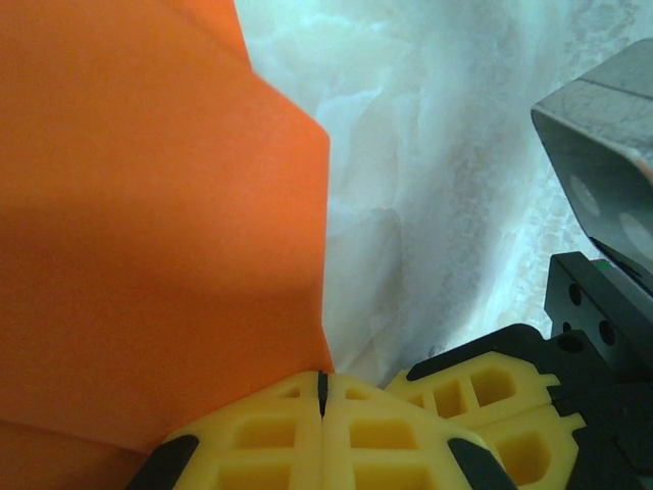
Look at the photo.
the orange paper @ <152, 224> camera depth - 5.5 cm.
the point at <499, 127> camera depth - 14.3 cm.
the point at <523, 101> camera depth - 15.5 cm.
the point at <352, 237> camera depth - 9.3 cm.
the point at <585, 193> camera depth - 8.6 cm.
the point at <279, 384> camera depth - 8.3 cm.
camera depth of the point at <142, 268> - 5.5 cm.
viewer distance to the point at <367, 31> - 7.9 cm.
